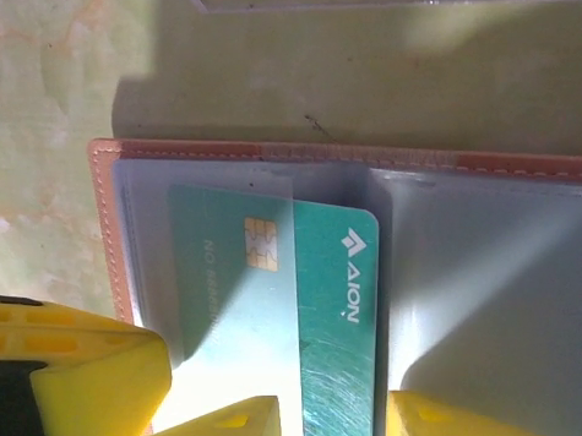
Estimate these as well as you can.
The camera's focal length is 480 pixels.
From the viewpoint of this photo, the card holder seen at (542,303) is 7.9 cm away.
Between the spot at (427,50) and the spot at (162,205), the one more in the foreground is the spot at (427,50).
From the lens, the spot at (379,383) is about 9.9 cm away.
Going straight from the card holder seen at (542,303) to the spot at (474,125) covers 3.3 cm.
